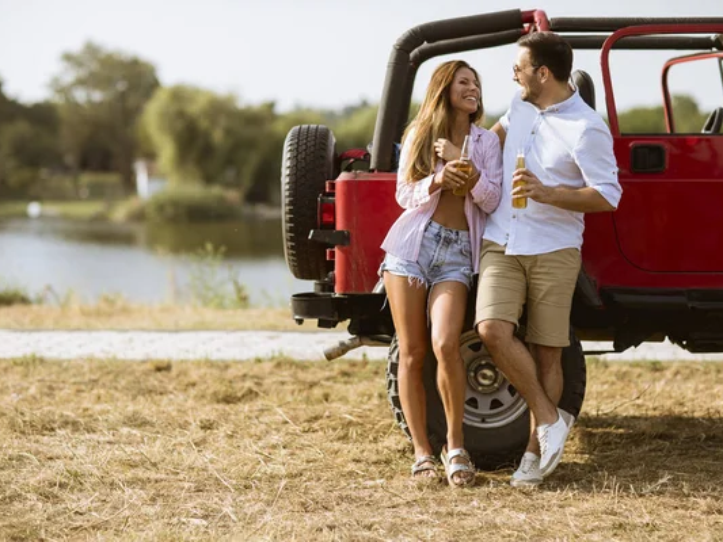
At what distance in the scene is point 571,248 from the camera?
196 inches

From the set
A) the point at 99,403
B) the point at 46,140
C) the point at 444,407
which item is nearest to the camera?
the point at 444,407

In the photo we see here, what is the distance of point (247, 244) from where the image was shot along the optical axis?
1277 inches

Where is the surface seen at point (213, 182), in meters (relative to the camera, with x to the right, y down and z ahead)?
(-6.92, -4.16, 54.11)

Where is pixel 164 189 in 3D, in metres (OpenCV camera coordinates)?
(-8.85, -3.69, 52.04)

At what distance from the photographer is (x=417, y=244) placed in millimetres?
5044

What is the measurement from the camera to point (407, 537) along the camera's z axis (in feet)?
14.1

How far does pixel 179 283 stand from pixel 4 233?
23.5 m

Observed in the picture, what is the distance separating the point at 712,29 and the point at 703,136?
22.7 inches

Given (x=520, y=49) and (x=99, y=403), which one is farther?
(x=99, y=403)

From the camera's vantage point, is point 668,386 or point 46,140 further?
point 46,140

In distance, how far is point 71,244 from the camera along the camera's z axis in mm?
34881

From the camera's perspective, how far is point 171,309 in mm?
12774

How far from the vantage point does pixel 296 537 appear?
4.31 metres

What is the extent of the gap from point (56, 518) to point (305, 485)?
1086 mm

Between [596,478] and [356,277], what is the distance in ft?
4.75

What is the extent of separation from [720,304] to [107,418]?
11.3 feet

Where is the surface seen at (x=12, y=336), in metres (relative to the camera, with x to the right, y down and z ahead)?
(-3.02, 0.57, 10.04)

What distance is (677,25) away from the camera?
553 centimetres

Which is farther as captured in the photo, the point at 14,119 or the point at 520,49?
the point at 14,119

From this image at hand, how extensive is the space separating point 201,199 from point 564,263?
45.5 meters

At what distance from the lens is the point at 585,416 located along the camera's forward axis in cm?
669

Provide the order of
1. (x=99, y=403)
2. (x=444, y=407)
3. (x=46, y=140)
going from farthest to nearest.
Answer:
(x=46, y=140) > (x=99, y=403) > (x=444, y=407)
